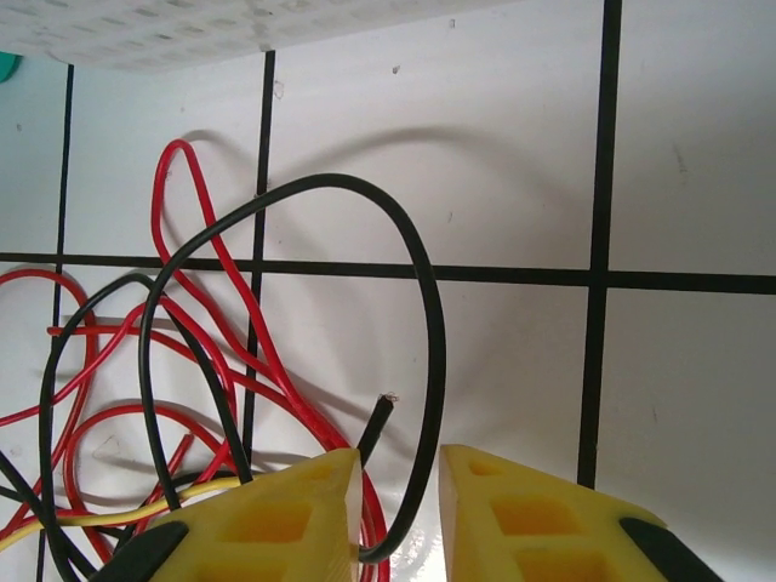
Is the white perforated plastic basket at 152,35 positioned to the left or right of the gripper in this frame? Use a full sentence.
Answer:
Compared with the jaws, the white perforated plastic basket at 152,35 is off to the left.
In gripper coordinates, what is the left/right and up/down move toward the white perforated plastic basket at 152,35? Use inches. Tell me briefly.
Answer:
Go 2.7 inches to the left and 3.1 inches up.
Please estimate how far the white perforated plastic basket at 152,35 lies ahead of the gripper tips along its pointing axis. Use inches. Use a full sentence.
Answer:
The along-axis distance from the fingertips to the white perforated plastic basket at 152,35 works out to 3.2 inches.
